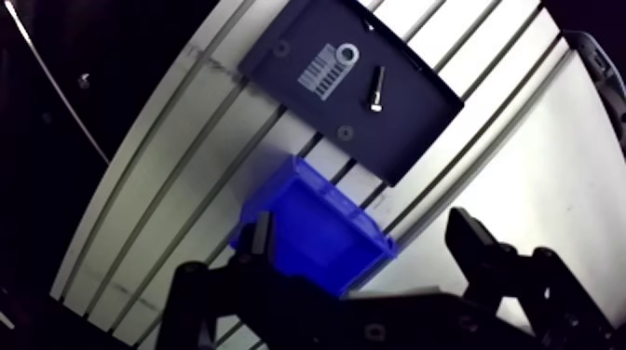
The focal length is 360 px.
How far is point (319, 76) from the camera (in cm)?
35.8
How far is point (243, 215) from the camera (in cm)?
39.0
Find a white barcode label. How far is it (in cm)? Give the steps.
Position in the image: (331, 64)
Edges: (316, 56), (343, 77)
Span in the image = √((343 − 316)² + (77 − 56)²) = 34 px
Actual span ≈ 3.6 cm
Distance = focal length × actual span ÷ span in the image = 360 × 3.6 ÷ 34 = 38.1 cm
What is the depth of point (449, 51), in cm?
36.2
